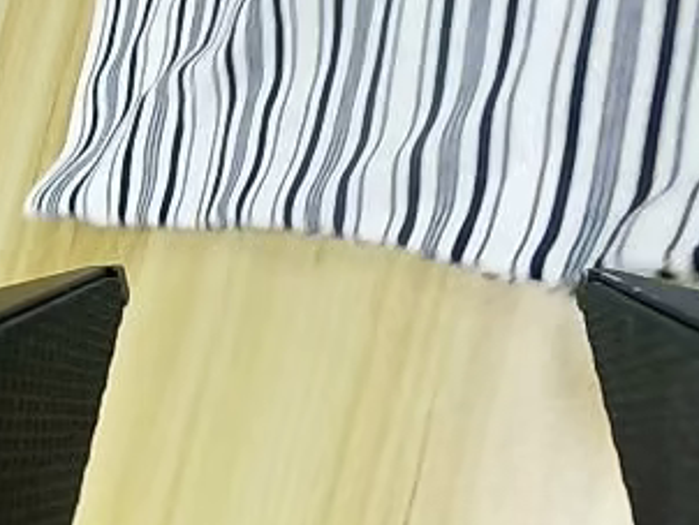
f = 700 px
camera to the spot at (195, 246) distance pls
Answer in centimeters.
It's roughly 21.6 cm from the lens.
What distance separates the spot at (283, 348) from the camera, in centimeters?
The spot at (283, 348) sits about 18.8 cm away.
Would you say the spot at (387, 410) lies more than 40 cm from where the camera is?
Nope.
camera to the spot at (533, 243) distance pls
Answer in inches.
Roughly 5.8 in from the viewpoint.
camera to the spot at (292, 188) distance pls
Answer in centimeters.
19.4 cm or so.
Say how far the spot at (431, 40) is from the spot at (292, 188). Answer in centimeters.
It's about 5.4 cm.
